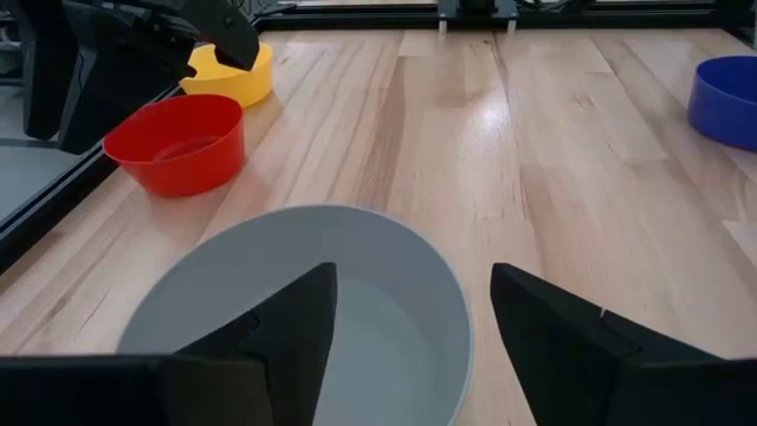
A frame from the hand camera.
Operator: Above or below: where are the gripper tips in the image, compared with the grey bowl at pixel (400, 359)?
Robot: above
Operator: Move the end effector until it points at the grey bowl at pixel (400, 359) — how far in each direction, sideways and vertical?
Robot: left: 0 cm, down: 9 cm
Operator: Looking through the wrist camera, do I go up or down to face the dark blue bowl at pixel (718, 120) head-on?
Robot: up
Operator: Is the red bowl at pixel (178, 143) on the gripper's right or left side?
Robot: left
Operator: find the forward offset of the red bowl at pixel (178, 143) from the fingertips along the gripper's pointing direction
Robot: 30 cm
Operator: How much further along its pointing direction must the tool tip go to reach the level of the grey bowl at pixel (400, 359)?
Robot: 8 cm
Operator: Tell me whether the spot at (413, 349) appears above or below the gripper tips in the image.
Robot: below
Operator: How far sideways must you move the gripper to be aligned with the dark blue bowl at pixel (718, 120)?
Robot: right: 30 cm
